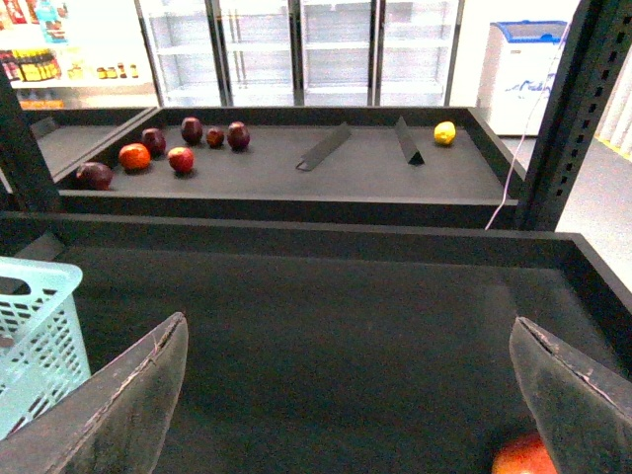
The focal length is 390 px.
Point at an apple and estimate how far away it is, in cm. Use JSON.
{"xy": [181, 157], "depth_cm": 107.5}
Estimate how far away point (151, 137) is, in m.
1.200
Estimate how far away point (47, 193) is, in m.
0.849
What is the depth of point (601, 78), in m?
0.584
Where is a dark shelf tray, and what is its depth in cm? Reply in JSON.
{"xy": [350, 345], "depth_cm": 60.3}
